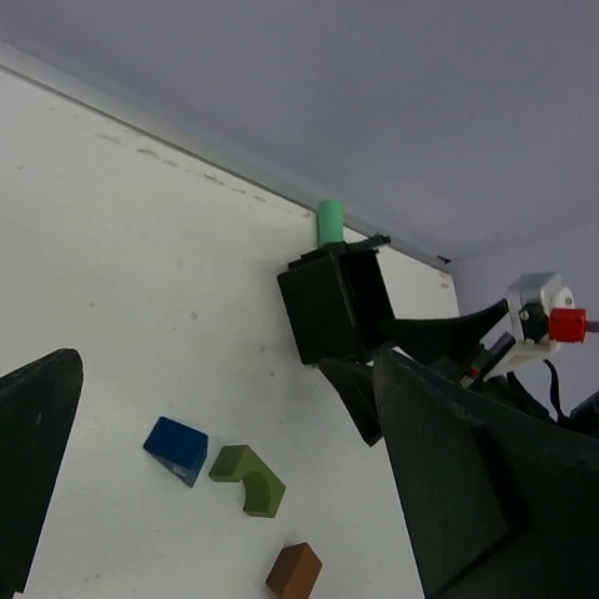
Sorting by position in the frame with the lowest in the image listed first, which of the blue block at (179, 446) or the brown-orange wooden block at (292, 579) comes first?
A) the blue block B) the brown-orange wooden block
B
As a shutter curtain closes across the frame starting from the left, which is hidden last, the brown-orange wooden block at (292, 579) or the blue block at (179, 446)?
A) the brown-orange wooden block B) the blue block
A
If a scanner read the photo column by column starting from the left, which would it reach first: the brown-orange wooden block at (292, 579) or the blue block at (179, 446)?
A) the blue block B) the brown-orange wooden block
A
